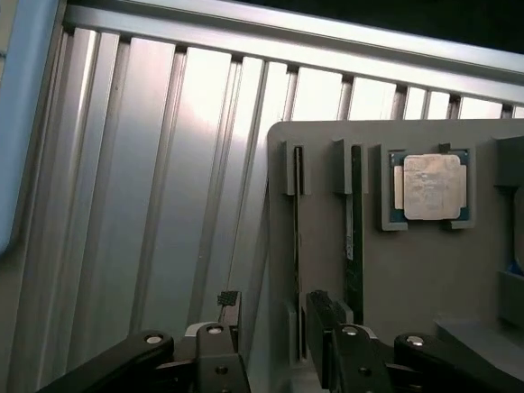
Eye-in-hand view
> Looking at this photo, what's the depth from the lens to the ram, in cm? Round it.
23 cm
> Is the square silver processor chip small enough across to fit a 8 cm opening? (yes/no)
yes
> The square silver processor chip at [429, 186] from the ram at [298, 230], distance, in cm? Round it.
9 cm
